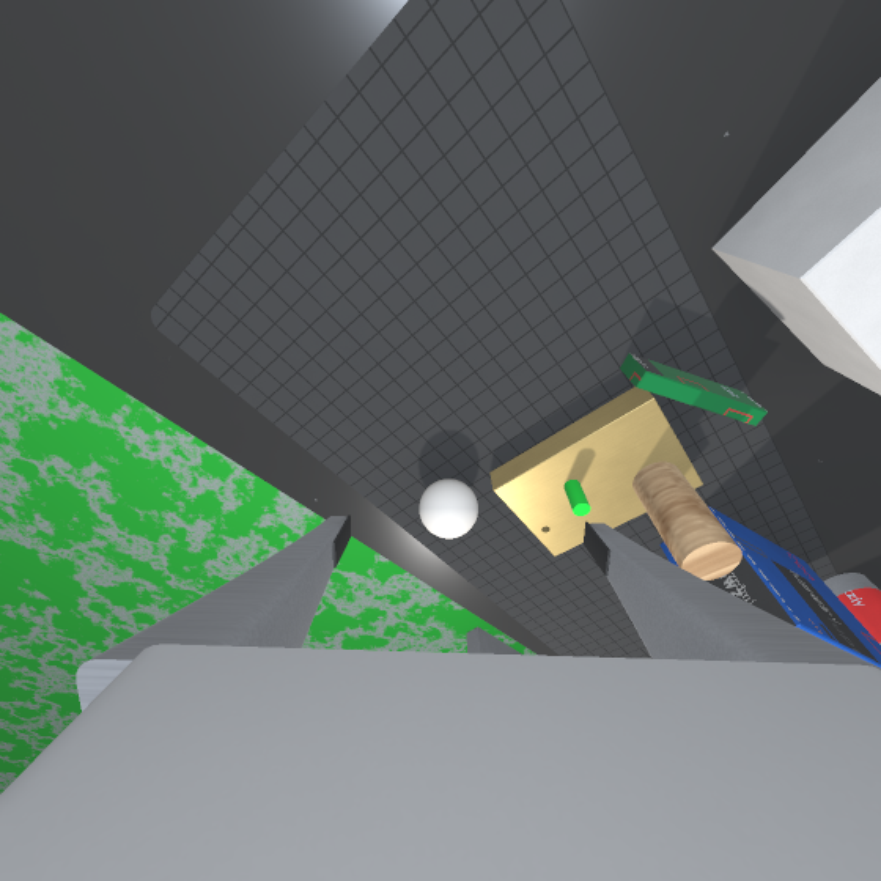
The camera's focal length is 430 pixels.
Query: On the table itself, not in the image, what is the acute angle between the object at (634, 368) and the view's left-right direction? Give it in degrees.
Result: 18°
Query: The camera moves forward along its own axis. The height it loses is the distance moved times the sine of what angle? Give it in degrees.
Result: 56°
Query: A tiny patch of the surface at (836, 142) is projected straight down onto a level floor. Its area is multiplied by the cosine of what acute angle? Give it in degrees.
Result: 90°
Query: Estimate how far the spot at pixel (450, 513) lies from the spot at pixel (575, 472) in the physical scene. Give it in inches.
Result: 3.3 in
